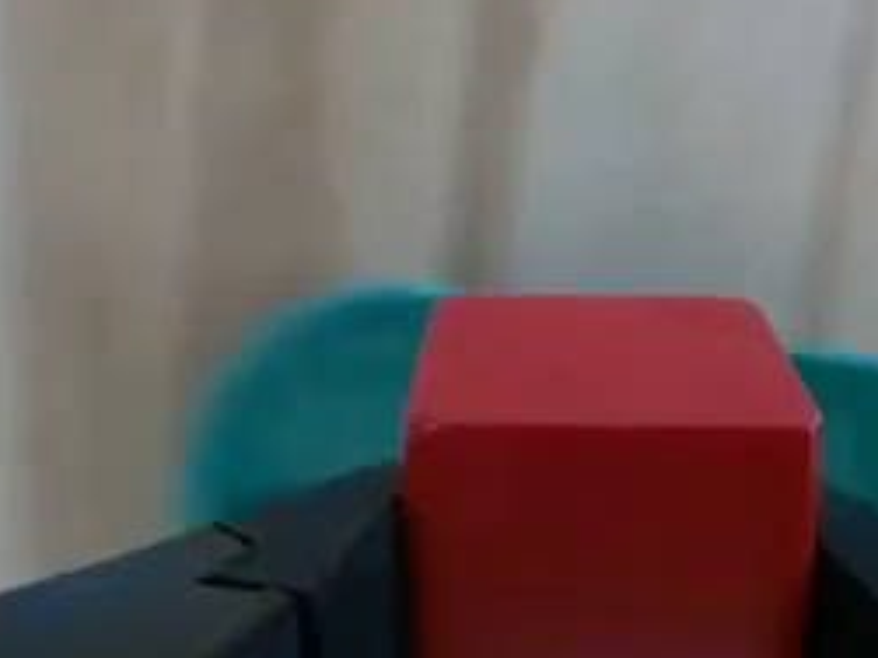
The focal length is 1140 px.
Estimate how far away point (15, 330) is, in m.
0.208
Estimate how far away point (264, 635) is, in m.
0.061
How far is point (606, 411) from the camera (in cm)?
8.4
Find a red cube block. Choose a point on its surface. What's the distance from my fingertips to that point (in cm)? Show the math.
Where the fingertips would meet: pixel (581, 521), depth ≈ 11.0 cm
Red cube block: pixel (606, 523), depth ≈ 8.4 cm
Ahead = object depth - fingertip depth = 8.4 - 11.0 = -2.6 cm
Right of the fingertips ≈ -0.1 cm
Down from the fingertips ≈ -0.4 cm
Total distance = √(ahead² + right² + down²) = √((-2.6)² + (-0.1)² + (-0.4)²) = 2.6 cm
